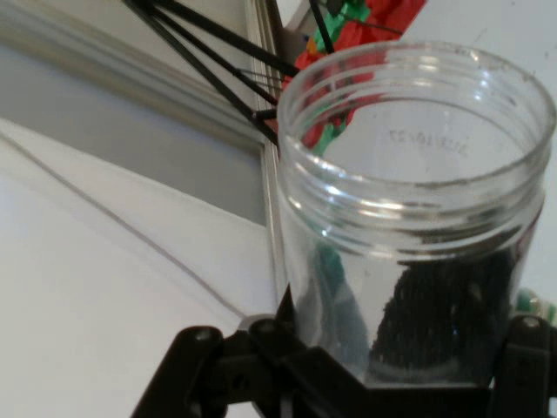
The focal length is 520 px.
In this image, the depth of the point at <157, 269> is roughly 790 millimetres.
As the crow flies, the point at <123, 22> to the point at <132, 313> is 742 millimetres.
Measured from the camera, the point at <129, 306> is 721 millimetres away.
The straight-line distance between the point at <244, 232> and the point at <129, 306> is 298 millimetres.
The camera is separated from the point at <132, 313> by 715 millimetres.
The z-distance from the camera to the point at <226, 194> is 1019 millimetres.
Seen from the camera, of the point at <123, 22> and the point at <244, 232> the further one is the point at <123, 22>.
